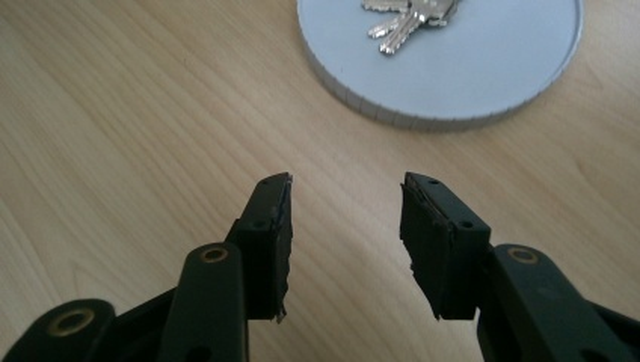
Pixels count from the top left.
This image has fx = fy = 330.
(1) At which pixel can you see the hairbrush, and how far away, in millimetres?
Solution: no hairbrush in view
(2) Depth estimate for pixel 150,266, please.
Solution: 173 millimeters
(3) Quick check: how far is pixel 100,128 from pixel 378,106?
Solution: 167 millimeters
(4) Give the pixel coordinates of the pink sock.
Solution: pink sock not visible
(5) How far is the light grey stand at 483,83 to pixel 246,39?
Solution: 146 millimeters
